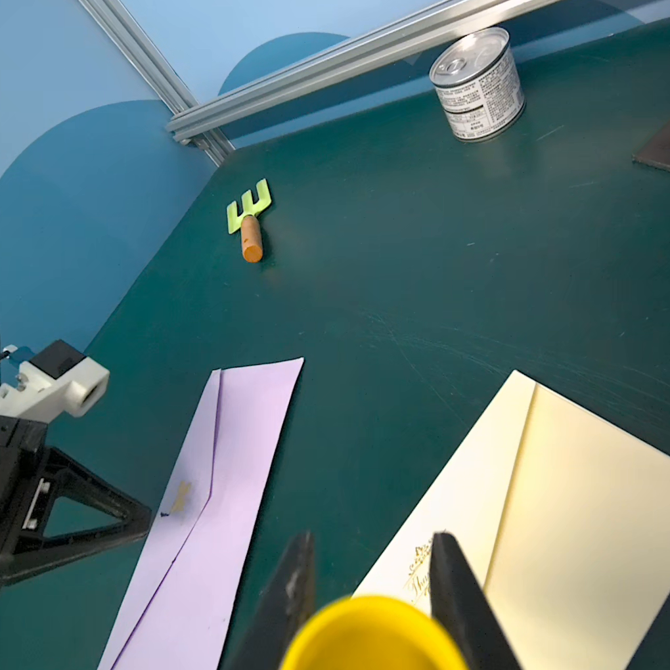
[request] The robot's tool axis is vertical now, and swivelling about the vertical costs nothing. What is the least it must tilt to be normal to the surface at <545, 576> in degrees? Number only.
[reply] 1
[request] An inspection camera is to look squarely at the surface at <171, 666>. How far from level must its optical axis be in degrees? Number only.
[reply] 89
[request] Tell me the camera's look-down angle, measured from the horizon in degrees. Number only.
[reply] 40
